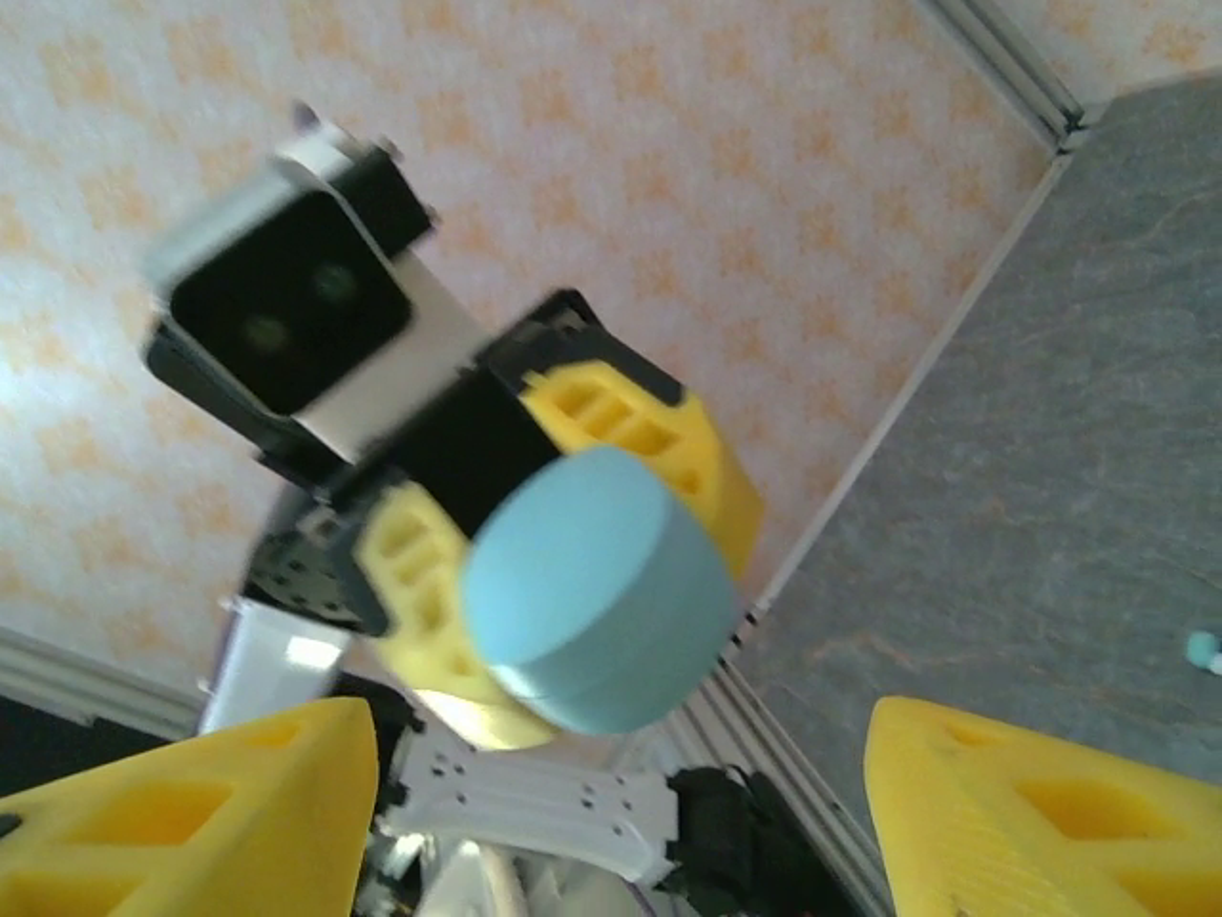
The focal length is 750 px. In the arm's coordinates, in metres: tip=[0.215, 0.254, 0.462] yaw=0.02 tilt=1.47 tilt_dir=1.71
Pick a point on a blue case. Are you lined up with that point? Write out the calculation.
Blue case: at (604, 593)
Going straight down, the gripper lands: below the image
Error right in the image ≈ 0.002 m
Error up in the image ≈ 0.019 m
Image right, in the arm's axes = (cos(yaw), sin(yaw)) = (cos(0.02), sin(0.02)) = (1.000, 0.020)
Image up, in the arm's axes = (-sin(yaw), cos(yaw)) = (-0.020, 1.000)
Move = error right × image right + error up × image up = 0.002 × (1.000, 0.020) + 0.019 × (-0.020, 1.000) = (0.002, 0.019) m
Goal = tip + move = (0.215, 0.254) + (0.002, 0.019) = (0.217, 0.273) m
Distance to move = √(0.002² + 0.019²) = 0.019 m
Lined up (within 0.02 m)? 0.019 < 0.02, so yes
